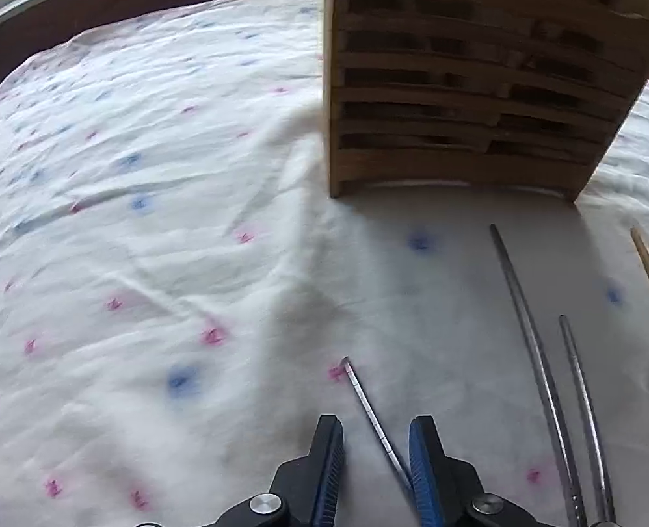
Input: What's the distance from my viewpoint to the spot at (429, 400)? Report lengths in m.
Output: 0.125m
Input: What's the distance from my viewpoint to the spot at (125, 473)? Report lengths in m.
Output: 0.108m
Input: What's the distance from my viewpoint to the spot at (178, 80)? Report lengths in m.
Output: 0.264m
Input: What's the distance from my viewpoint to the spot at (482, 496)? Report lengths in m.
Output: 0.070m
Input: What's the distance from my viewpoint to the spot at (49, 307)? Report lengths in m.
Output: 0.148m
